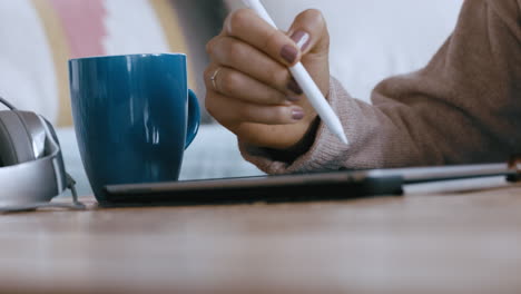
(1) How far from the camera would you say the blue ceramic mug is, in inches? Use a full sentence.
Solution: The camera sees the blue ceramic mug at a depth of 28.1 inches.
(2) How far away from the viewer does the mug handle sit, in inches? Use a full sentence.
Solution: From the lens, the mug handle is about 32.0 inches away.
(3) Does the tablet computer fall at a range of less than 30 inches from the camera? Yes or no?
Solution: Yes.
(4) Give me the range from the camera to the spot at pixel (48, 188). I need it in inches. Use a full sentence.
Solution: The camera sees the spot at pixel (48, 188) at a depth of 27.5 inches.
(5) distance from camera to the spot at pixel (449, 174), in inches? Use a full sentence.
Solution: From where the picture was taken, the spot at pixel (449, 174) is about 22.7 inches away.
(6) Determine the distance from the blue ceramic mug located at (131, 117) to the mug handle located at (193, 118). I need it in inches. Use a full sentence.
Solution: The straight-line distance between the blue ceramic mug located at (131, 117) and the mug handle located at (193, 118) is 4.2 inches.
